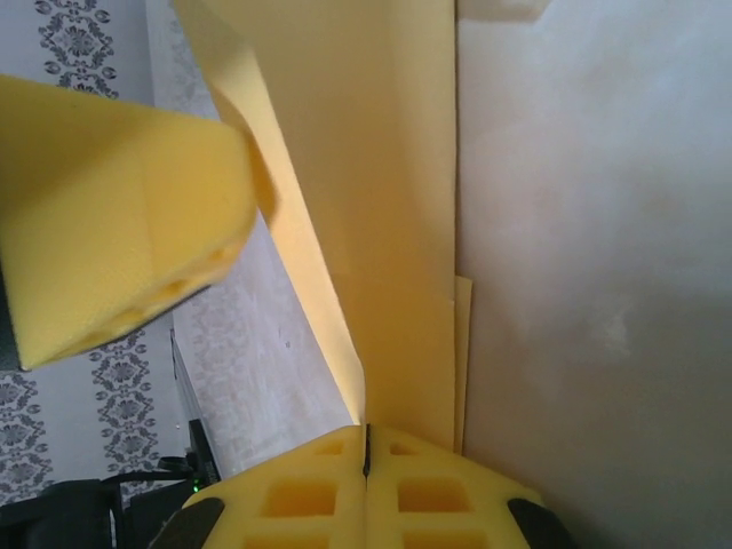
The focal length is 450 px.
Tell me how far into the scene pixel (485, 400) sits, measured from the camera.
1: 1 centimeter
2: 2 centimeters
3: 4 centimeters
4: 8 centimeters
4
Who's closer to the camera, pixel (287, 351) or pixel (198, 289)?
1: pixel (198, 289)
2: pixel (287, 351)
1
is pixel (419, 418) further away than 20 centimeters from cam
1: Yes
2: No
2
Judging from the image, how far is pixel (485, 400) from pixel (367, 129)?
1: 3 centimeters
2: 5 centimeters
2
